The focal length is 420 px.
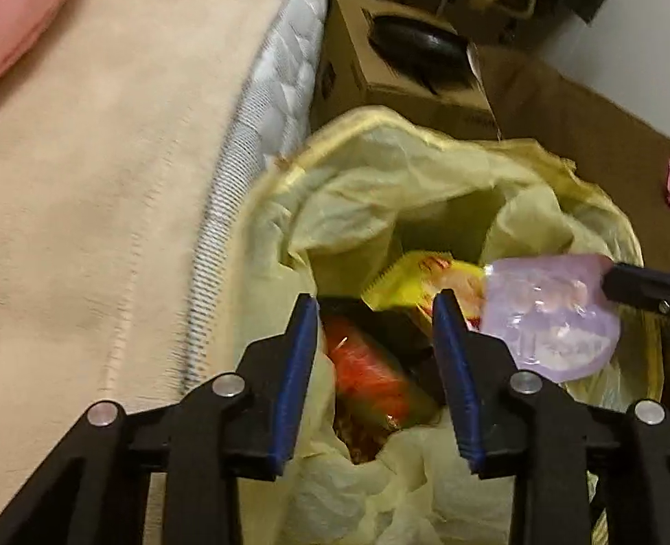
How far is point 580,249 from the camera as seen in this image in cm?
21.0

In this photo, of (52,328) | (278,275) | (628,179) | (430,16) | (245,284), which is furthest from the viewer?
(430,16)

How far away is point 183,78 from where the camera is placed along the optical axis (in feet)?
0.676

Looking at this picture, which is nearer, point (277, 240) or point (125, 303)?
point (125, 303)

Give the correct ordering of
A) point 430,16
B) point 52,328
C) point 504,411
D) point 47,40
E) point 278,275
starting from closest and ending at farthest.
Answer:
point 504,411, point 52,328, point 278,275, point 47,40, point 430,16

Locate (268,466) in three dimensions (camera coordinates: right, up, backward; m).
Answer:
(-0.012, -0.035, -0.069)

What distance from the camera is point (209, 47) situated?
0.231m

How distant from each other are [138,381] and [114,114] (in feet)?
0.430

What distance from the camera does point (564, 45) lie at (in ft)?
3.993

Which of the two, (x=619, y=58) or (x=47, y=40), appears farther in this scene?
(x=619, y=58)

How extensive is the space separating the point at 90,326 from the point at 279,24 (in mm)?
276

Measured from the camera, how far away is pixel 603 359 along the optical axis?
171mm

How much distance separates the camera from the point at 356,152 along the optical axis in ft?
0.695

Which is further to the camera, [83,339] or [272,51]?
[272,51]

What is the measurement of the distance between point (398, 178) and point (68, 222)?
0.530ft

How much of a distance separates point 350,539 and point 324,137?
0.187 m

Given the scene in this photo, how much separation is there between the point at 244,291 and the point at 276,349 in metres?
0.057

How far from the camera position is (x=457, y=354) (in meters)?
0.092

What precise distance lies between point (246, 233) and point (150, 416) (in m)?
0.098

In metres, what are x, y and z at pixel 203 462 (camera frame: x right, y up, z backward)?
(-0.022, -0.032, -0.063)

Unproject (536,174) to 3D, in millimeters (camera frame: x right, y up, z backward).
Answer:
(131, 61, -248)

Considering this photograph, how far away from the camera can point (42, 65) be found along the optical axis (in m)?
0.184

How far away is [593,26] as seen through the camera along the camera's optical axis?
1.050 m
